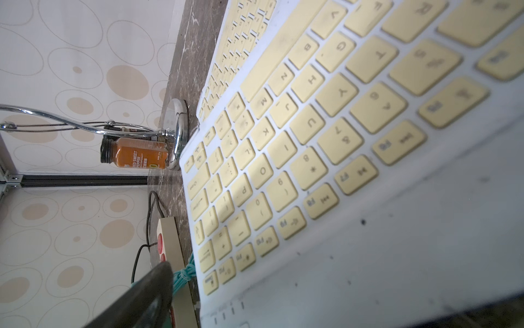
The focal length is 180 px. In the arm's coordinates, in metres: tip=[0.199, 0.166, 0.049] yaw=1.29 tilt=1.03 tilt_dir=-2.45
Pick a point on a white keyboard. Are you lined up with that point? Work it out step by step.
White keyboard: pixel (370, 88)
Going straight down, the gripper lands at: (262, 267)
Offset right in the image ≈ 0.045 m
Offset up in the image ≈ 0.078 m
Image right, in the arm's axes = (cos(yaw), sin(yaw)) = (cos(1.29), sin(1.29)) = (0.277, 0.961)
Image up, in the arm's axes = (-sin(yaw), cos(yaw)) = (-0.961, 0.277)
Move = offset right × image right + offset up × image up = 0.045 × (0.277, 0.961) + 0.078 × (-0.961, 0.277) = (-0.062, 0.065) m
Target = tip + move = (0.199, 0.166) + (-0.062, 0.065) = (0.137, 0.231) m
Length of the move = √((-0.062)² + 0.065²) = 0.090 m
Lined up (within 0.02 m)? 0.090 ≥ 0.02, so no
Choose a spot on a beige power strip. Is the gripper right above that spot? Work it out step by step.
Beige power strip: pixel (170, 251)
Going straight down, the gripper lands at: (262, 267)
Offset right in the image ≈ -0.305 m
Offset up in the image ≈ -0.094 m (measured parallel to the ground, though from here the point appears above the landing spot)
Image right, in the arm's axes = (cos(yaw), sin(yaw)) = (cos(1.29), sin(1.29)) = (0.277, 0.961)
Image up, in the arm's axes = (-sin(yaw), cos(yaw)) = (-0.961, 0.277)
Move = offset right × image right + offset up × image up = -0.305 × (0.277, 0.961) + (-0.094) × (-0.961, 0.277) = (0.006, -0.319) m
Target = tip + move = (0.199, 0.166) + (0.006, -0.319) = (0.205, -0.153) m
Length of the move = √(0.006² + (-0.319)²) = 0.319 m
Lined up (within 0.02 m)? 0.319 ≥ 0.02, so no
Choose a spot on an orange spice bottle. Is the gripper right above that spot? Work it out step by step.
Orange spice bottle: pixel (126, 152)
Going straight down, the gripper lands at: (262, 267)
Offset right in the image ≈ -0.336 m
Offset up in the image ≈ 0.078 m
Image right, in the arm's axes = (cos(yaw), sin(yaw)) = (cos(1.29), sin(1.29)) = (0.277, 0.961)
Image up, in the arm's axes = (-sin(yaw), cos(yaw)) = (-0.961, 0.277)
Move = offset right × image right + offset up × image up = -0.336 × (0.277, 0.961) + 0.078 × (-0.961, 0.277) = (-0.168, -0.301) m
Target = tip + move = (0.199, 0.166) + (-0.168, -0.301) = (0.031, -0.135) m
Length of the move = √((-0.168)² + (-0.301)²) = 0.345 m
Lined up (within 0.02 m)? 0.345 ≥ 0.02, so no
